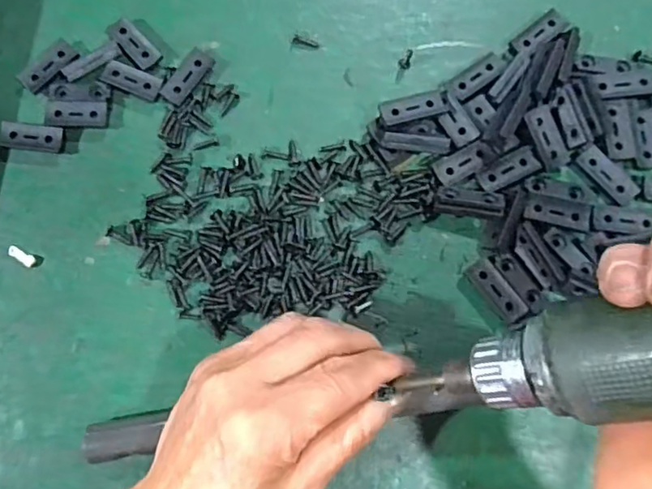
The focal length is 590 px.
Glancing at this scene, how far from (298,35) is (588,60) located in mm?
165

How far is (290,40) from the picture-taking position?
13.36 inches

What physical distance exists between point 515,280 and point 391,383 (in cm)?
10.3

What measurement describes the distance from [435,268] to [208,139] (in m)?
0.145

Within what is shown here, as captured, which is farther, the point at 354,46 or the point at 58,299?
the point at 354,46

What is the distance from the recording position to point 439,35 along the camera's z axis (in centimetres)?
35.3

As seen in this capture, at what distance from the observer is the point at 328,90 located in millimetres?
339

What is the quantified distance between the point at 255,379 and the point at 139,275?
0.361 feet

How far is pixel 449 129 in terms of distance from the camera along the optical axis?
333mm

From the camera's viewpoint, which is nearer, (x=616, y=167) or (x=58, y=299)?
(x=58, y=299)

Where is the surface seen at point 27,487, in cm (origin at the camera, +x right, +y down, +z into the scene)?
(-15.1, 12.2, 28.8)

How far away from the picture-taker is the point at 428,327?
32.0 centimetres

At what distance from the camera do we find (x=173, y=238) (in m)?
0.315

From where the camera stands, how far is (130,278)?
1.011ft

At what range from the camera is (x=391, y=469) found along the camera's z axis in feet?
0.997

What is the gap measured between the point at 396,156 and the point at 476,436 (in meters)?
0.150

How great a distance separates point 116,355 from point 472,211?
8.01 inches

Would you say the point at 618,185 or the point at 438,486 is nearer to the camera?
the point at 438,486

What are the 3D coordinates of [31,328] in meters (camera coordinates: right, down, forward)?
(-0.158, 0.044, 0.302)

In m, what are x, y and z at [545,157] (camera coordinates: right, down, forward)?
(0.118, -0.048, 0.336)

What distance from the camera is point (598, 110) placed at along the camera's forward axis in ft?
1.120
